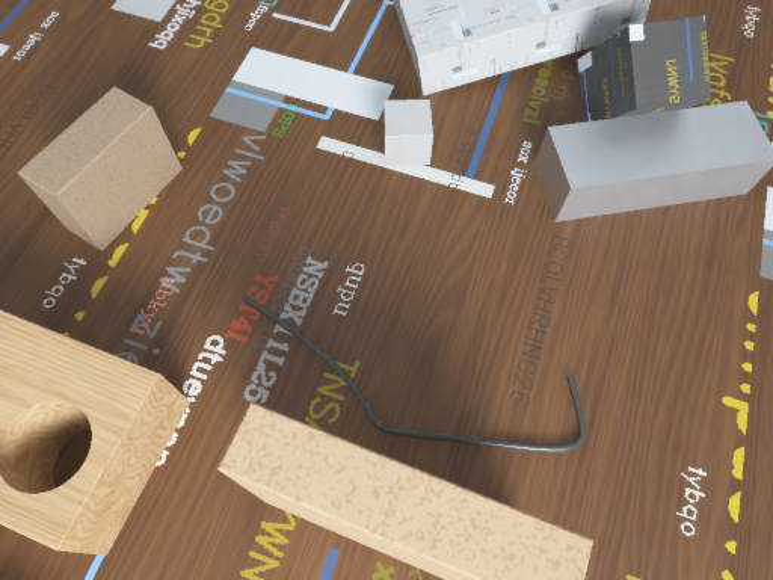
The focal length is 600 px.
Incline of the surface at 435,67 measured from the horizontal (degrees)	90°
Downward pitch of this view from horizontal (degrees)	64°
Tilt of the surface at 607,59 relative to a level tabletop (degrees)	90°
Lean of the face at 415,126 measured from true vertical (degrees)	90°
